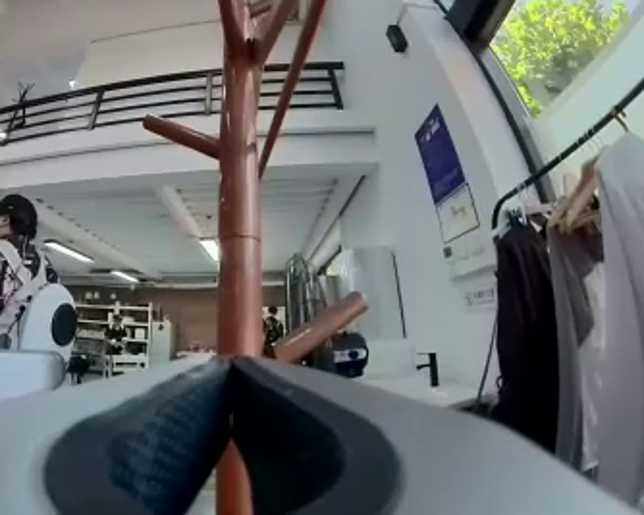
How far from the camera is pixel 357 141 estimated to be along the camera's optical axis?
2.350 metres

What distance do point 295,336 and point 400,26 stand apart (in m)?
2.122

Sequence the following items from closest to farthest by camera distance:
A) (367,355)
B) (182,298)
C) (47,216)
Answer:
(367,355)
(47,216)
(182,298)

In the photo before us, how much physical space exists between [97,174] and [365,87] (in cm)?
244.5

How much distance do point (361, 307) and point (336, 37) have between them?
352.1cm

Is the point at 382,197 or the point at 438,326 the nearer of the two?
the point at 438,326

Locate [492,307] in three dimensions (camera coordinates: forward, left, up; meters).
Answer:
(1.271, -0.745, -0.225)

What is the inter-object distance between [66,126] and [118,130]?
1072 mm

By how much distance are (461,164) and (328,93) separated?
189.3 centimetres

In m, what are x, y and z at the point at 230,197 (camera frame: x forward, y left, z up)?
(0.200, 0.065, 0.043)

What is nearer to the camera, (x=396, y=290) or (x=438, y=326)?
(x=438, y=326)

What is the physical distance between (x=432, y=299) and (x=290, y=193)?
2078mm

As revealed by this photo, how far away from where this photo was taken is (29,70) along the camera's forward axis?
238.0 centimetres

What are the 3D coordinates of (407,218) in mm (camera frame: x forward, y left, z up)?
(1969, -570, 244)

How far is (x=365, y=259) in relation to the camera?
7.417 feet

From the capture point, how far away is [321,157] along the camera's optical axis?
7.423ft

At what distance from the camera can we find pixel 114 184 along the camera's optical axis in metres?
1.998

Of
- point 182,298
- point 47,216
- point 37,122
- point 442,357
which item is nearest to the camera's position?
point 442,357

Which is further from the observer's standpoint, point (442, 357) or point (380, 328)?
point (380, 328)

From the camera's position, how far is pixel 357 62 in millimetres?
2375

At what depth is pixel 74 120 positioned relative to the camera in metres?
2.171

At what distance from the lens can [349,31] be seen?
2.378 m

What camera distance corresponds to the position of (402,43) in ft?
5.140
